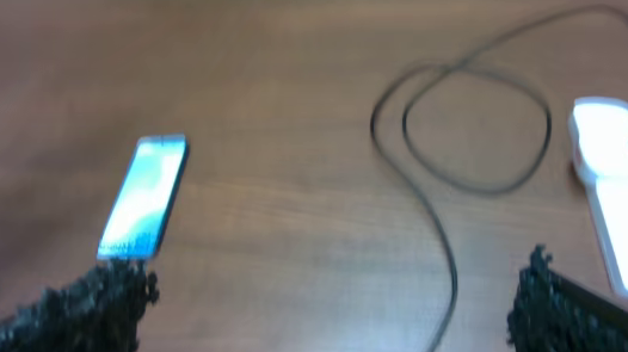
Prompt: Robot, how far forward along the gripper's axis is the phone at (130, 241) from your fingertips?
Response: Roughly 283 millimeters.

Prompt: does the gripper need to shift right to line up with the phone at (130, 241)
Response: No.

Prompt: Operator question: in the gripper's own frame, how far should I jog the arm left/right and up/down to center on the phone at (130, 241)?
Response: Left: 236 millimeters, then down: 220 millimeters.

